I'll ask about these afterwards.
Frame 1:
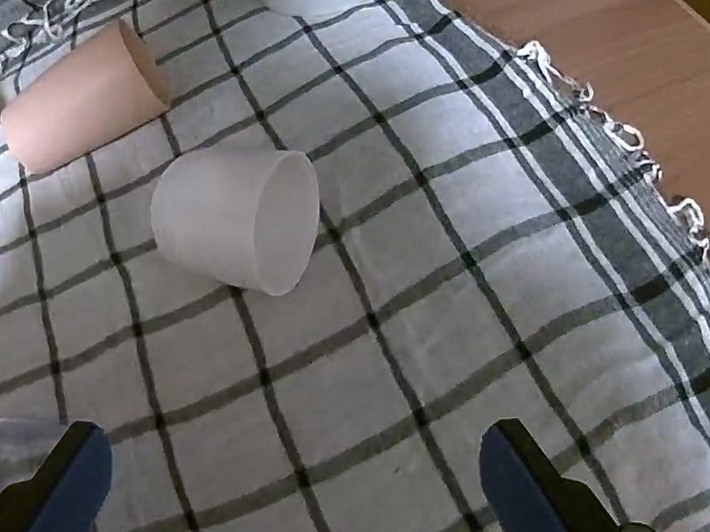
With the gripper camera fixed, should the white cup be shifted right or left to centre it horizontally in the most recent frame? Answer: right
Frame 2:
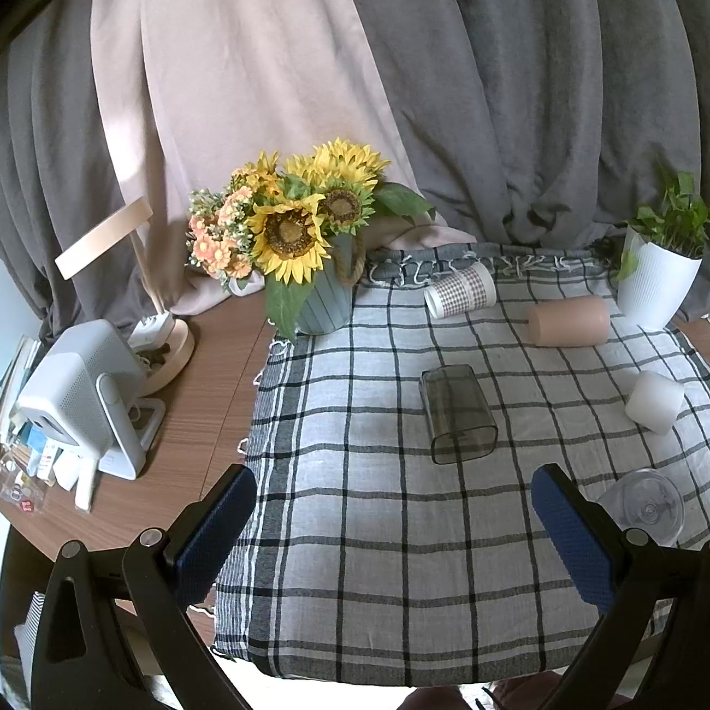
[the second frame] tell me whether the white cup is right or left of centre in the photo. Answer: right
